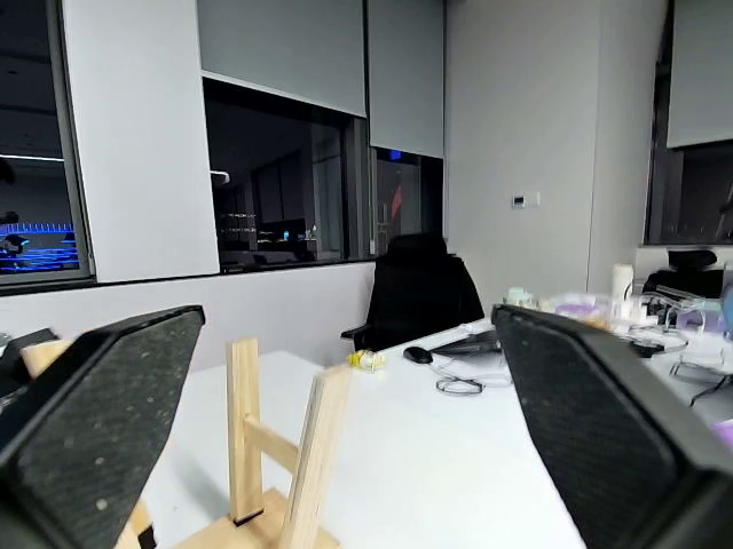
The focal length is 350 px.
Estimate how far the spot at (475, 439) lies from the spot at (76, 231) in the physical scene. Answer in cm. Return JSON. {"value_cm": 151}
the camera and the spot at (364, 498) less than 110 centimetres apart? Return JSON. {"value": true}
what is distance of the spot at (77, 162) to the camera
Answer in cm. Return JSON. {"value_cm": 123}
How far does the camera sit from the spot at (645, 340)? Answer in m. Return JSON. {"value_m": 0.99}
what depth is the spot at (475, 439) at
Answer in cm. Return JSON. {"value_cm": 59}
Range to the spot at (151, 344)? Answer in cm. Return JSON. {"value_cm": 8}
